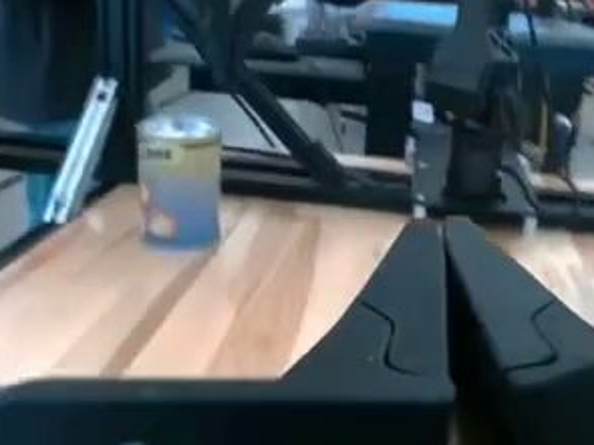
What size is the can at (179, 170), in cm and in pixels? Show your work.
Physical span ≈ 11.3 cm
Endpoints: (179, 115), (179, 248)
Apparent span = 248 − 115 = 133 px
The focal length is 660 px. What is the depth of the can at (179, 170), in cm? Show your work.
Depth = focal length × physical span / apparent span = 660 × 11.3 / 133 = 56.1 cm
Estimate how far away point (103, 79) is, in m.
0.674
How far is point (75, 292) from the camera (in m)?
0.476
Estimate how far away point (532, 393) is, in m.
0.059
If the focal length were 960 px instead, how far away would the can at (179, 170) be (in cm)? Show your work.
Depth = focal length × physical span / apparent span = 960 × 11.3 / 133 = 81.6 cm
